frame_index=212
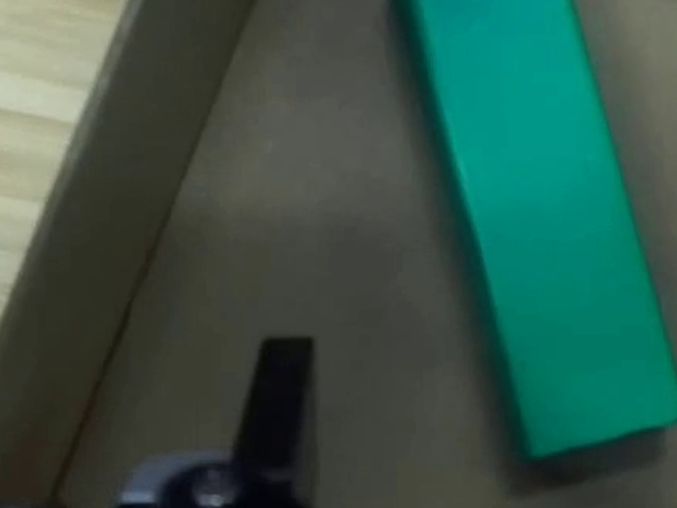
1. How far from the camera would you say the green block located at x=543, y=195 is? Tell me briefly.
About 7.5 in.
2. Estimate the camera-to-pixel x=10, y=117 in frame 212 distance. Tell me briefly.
It's 8.2 in away.
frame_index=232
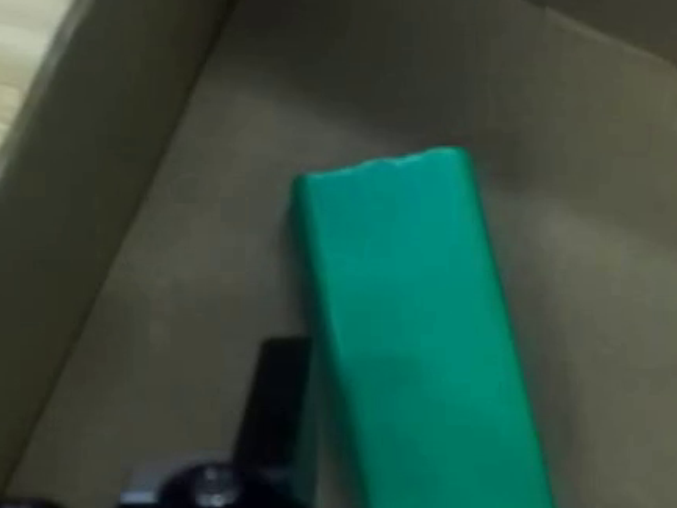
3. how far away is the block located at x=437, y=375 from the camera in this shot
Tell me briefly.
Roughly 6.7 in from the viewpoint.
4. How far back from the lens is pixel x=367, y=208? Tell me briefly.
Pixel x=367, y=208 sits about 6.8 in away.
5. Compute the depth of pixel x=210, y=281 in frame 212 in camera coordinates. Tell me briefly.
Estimated at 8.0 in.
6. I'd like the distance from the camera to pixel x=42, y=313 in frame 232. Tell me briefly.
6.2 in from the camera.
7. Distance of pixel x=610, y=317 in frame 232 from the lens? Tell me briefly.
It's about 7.5 in away.
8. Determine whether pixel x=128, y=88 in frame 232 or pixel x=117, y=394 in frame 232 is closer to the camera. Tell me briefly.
Pixel x=128, y=88 in frame 232 is closest.
